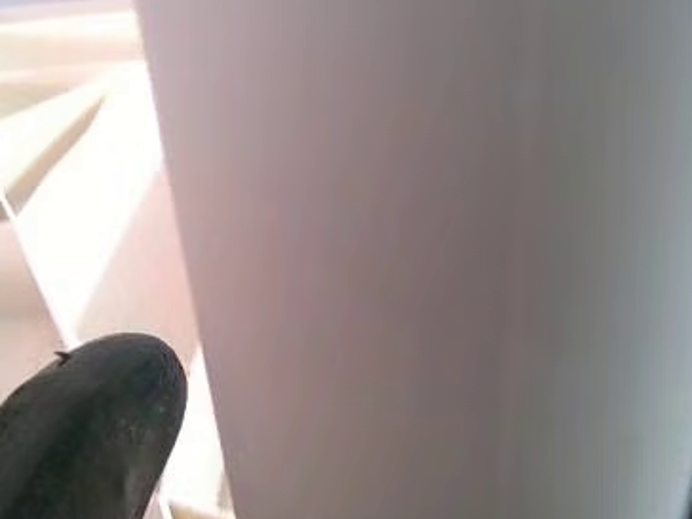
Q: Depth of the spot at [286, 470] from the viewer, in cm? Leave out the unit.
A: 6.2
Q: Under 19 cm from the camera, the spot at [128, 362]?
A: yes
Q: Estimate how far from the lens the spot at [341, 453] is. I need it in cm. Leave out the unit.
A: 5.8
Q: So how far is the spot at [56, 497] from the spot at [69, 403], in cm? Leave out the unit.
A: 1.1
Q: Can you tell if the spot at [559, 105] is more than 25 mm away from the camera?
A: yes
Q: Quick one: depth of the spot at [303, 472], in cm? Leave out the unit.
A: 6.1
